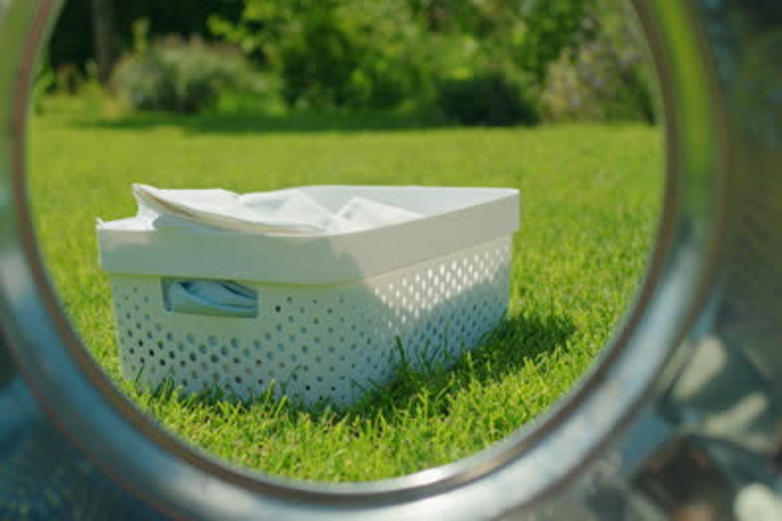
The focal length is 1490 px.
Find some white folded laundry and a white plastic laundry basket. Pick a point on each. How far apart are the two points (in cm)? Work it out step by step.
White folded laundry: at (249, 222), depth: about 135.2 cm
White plastic laundry basket: at (316, 297), depth: about 136.6 cm
Gap in the image plane: about 9.2 cm
Depth gap = 136.6 - 135.2 = 1.4 cm
Straight-line distance = sqrt(gap in the image plane^2 + depth gap^2) = sqrt(9.2^2 + 1.4^2) = 9.3 cm
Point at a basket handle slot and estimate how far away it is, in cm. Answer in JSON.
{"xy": [210, 297], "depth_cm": 141.7}
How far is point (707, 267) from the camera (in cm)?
95.1
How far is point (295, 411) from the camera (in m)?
1.405
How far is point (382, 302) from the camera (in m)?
1.415
